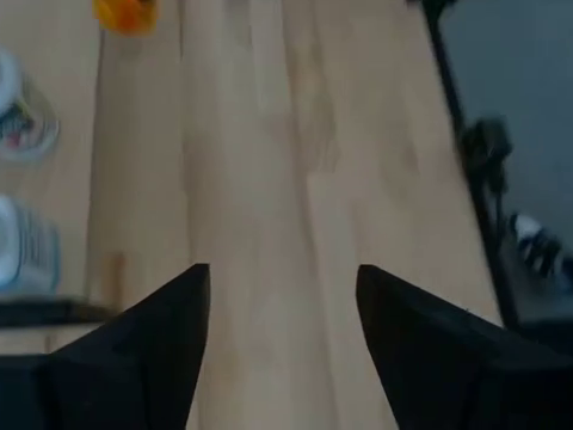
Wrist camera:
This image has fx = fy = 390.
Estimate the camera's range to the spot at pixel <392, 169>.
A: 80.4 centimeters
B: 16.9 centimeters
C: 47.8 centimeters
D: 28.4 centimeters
C: 47.8 centimeters
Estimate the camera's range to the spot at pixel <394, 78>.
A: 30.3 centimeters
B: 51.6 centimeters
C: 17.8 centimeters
B: 51.6 centimeters
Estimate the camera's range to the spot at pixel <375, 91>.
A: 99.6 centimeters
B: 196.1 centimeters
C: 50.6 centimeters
C: 50.6 centimeters
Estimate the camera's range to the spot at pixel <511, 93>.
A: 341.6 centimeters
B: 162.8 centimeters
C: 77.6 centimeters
B: 162.8 centimeters
